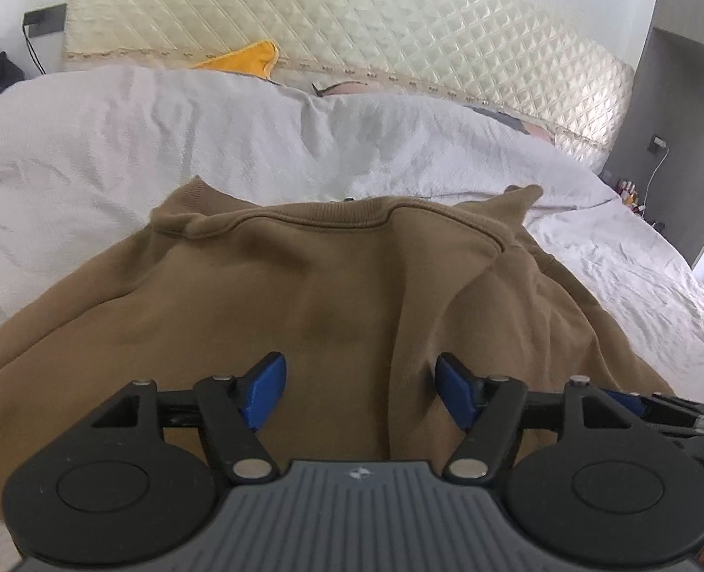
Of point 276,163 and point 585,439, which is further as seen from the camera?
point 276,163

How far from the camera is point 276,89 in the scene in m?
0.610

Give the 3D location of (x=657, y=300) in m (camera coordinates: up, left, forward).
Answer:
(-0.038, -0.646, 0.571)

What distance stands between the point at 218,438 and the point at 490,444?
5.8cm

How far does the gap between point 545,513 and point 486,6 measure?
1.140m

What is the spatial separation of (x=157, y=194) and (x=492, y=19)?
0.980m

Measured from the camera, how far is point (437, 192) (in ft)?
2.059

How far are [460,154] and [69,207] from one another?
0.686 m

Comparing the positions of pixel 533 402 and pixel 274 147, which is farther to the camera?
pixel 274 147

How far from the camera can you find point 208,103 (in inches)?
21.35

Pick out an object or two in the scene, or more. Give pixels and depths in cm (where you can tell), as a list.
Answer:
- brown sweatshirt (343, 281)
- bed (118, 129): 47.8 cm
- headboard (411, 31): 77.8 cm

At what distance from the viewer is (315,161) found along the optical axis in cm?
58.7

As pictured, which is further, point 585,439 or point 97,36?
point 97,36

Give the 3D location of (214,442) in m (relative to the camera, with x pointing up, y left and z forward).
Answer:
(-0.034, 0.030, 0.070)

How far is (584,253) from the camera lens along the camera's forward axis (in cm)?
66.2

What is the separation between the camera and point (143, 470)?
5.5 cm

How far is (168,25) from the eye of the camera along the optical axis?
2.115ft

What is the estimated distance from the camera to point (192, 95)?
546 mm
